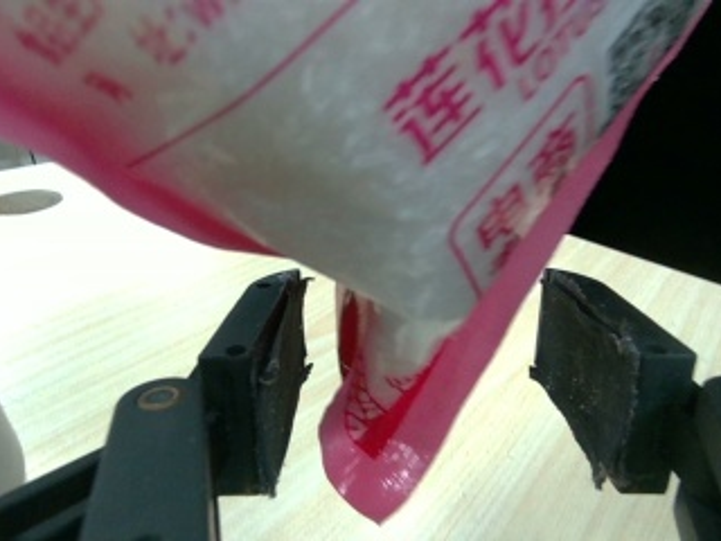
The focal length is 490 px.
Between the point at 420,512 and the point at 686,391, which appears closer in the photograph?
the point at 686,391

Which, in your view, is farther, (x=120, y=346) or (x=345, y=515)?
(x=120, y=346)

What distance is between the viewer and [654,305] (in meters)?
0.272

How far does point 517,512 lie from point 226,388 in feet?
0.430

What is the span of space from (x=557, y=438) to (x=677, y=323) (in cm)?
12.5

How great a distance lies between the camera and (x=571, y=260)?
317mm

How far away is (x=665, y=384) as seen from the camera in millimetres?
67

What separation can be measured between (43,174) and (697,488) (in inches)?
18.49

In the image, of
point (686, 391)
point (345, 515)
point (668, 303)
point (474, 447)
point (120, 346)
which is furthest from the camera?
point (668, 303)

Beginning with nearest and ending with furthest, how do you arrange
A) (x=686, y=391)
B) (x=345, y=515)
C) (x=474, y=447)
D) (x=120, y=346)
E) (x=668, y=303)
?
(x=686, y=391) < (x=345, y=515) < (x=474, y=447) < (x=120, y=346) < (x=668, y=303)

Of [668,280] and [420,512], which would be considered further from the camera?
[668,280]

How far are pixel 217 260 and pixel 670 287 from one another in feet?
0.909

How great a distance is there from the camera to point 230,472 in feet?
0.239

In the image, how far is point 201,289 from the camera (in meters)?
0.267

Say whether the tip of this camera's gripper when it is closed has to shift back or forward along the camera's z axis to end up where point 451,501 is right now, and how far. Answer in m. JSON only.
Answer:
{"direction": "forward", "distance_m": 0.050}

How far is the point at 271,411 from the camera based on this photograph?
0.076m

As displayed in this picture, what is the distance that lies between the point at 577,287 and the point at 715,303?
25.5 centimetres

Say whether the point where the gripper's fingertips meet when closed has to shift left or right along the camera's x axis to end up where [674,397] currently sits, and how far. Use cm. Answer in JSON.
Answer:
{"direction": "right", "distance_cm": 3.0}

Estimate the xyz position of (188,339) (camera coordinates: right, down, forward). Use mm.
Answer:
(-80, 32, 230)

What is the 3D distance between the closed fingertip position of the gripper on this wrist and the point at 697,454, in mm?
61

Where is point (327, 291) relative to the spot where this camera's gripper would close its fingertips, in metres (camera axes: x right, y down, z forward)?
(-0.032, 0.004, 0.156)

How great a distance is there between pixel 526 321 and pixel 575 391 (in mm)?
176

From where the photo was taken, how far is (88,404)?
193 mm

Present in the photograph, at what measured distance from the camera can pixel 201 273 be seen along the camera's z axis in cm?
28.1

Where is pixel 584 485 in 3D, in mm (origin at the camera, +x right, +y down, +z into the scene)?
(79, 76, 168)

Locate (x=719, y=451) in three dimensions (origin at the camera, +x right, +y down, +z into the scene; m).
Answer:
(0.043, 0.022, 0.056)

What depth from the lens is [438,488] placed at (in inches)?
6.58
